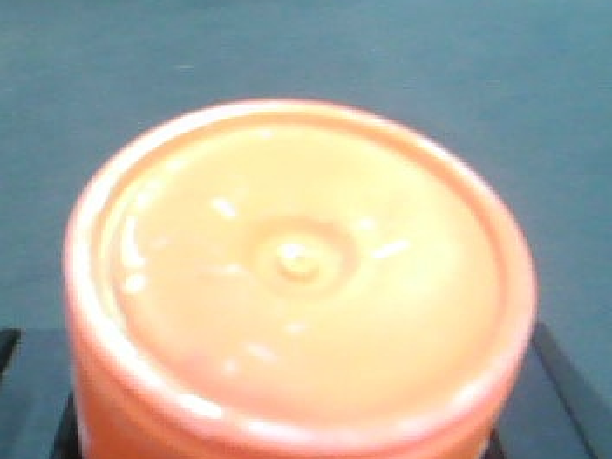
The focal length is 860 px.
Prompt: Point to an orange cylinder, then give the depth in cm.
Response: x=302, y=330, 8.7 cm

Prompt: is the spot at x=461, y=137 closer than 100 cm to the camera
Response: Yes

